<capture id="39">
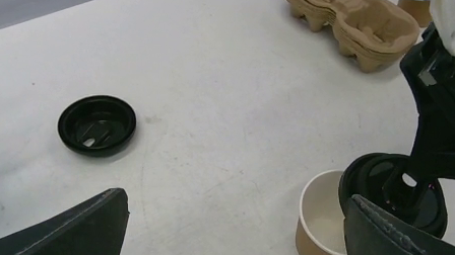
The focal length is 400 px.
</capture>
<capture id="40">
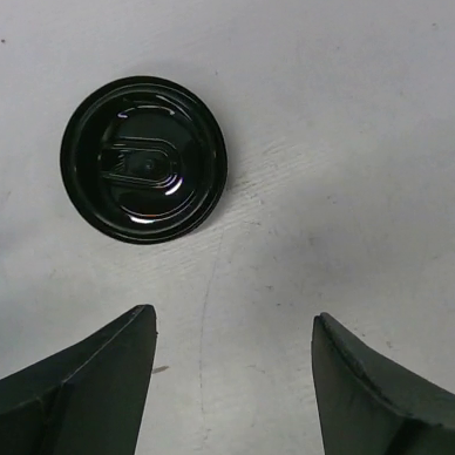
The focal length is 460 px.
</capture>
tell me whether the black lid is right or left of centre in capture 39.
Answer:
left
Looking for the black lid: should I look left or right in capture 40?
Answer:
left
